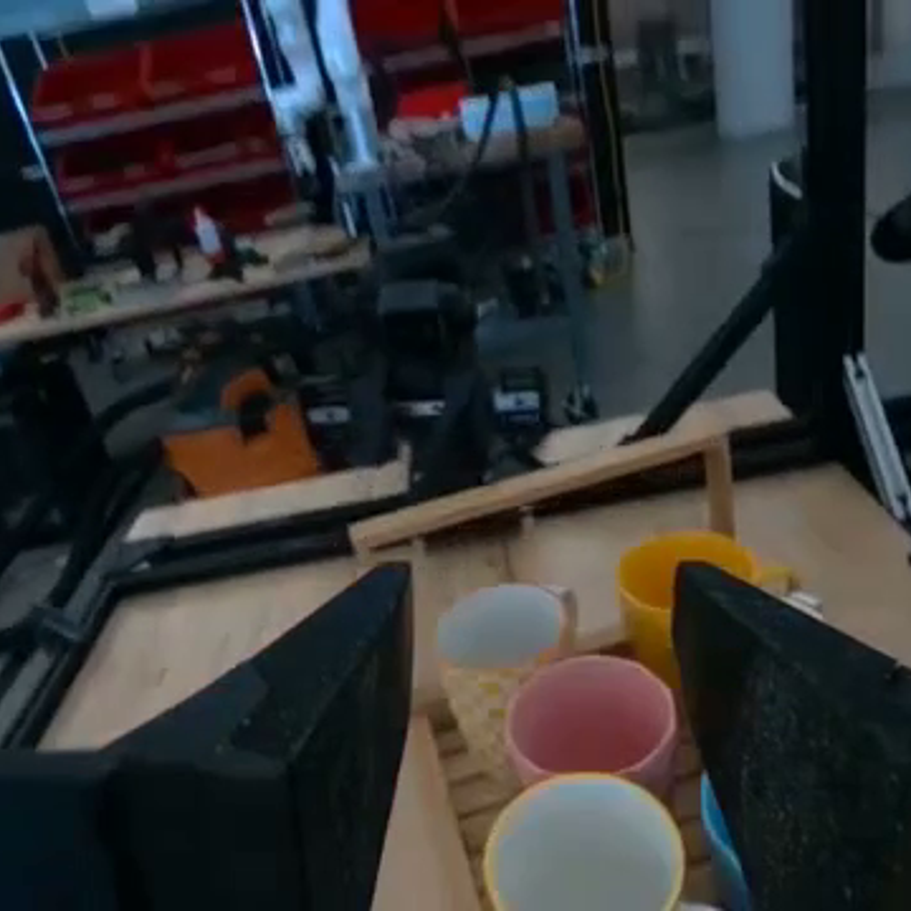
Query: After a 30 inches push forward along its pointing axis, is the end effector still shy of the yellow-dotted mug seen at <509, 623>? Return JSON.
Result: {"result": false}
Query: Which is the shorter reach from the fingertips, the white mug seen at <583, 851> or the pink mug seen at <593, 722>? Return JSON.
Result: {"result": "white mug"}
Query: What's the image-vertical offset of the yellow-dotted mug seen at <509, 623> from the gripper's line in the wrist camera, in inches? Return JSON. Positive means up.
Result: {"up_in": -8.6}
